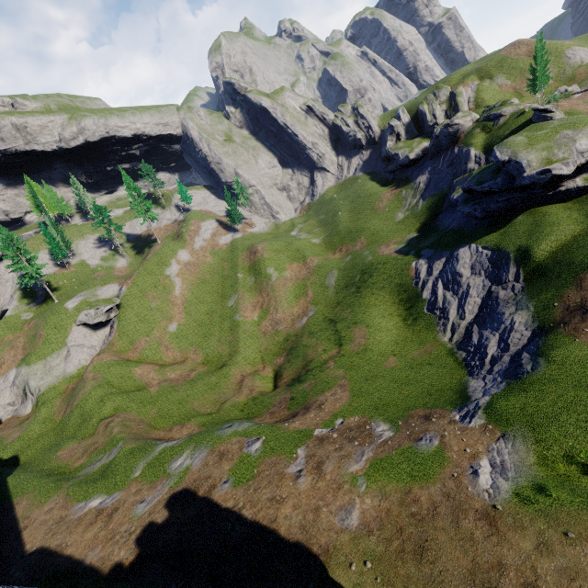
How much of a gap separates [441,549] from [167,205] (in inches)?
3243

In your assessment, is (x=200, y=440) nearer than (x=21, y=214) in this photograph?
Yes

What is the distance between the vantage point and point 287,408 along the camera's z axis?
32250 mm

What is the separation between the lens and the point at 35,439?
3762 centimetres

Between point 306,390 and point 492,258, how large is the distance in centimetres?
2481

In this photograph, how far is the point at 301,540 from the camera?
1656cm

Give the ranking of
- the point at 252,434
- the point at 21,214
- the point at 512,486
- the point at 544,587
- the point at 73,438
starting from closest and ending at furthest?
1. the point at 544,587
2. the point at 512,486
3. the point at 252,434
4. the point at 73,438
5. the point at 21,214

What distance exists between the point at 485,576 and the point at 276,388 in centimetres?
2902

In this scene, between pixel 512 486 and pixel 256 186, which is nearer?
pixel 512 486

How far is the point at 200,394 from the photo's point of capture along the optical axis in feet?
130

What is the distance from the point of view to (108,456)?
2991 cm

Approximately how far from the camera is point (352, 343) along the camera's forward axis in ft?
122

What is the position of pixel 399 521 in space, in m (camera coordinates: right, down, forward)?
(5.68, 12.28, 15.88)

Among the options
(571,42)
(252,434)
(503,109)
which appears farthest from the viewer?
(571,42)

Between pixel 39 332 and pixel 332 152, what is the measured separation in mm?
72900

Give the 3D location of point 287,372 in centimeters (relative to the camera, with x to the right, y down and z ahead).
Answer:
(-94, 1075, 4022)

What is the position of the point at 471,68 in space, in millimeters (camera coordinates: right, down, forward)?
(38228, -48501, 63219)

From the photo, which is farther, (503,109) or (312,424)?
(503,109)

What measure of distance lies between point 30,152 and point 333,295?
76.5m

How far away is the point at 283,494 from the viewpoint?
1948 cm

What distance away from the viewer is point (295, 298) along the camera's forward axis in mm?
51719

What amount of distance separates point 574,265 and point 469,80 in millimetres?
54966

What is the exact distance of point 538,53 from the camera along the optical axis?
45812 millimetres
